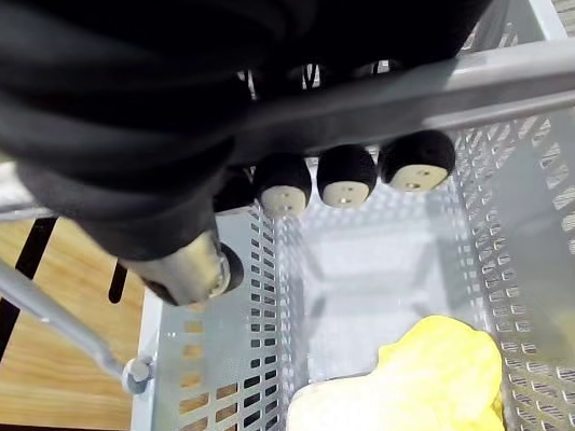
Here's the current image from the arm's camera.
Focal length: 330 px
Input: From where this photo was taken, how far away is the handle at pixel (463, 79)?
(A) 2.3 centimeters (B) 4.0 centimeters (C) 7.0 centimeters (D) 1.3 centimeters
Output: (C) 7.0 centimeters
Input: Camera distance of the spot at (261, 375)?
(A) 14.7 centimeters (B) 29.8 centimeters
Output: (B) 29.8 centimeters
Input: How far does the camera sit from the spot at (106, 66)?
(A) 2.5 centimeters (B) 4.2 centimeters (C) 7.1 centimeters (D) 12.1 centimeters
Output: (B) 4.2 centimeters
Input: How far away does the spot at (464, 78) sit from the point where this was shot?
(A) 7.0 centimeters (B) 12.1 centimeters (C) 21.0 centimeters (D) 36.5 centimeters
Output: (A) 7.0 centimeters
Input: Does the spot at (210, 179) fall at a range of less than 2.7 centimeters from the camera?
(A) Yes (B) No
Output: (B) No
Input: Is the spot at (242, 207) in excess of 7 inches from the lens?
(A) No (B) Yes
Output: (A) No
